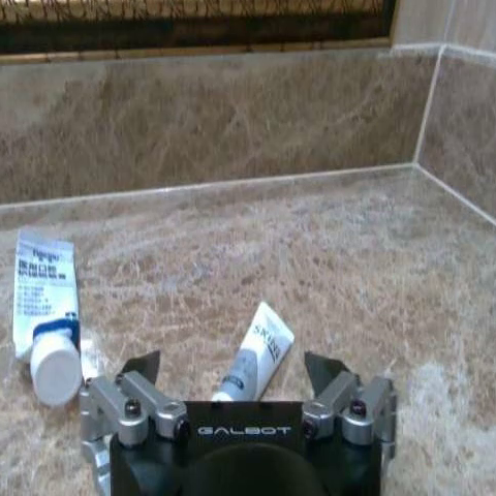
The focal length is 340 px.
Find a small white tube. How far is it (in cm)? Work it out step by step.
Position in the image: (269, 338)
Endpoints: (239, 351), (275, 370)
Size in pixels = √((275 - 239)² + (370 - 351)²) = 41 px
Actual size ≈ 2.9 cm
Depth = focal length × actual size / size in pixels = 340 × 2.9 / 41 = 24.0 cm
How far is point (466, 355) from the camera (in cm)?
25.3
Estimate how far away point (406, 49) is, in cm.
43.2
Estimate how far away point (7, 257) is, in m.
0.345
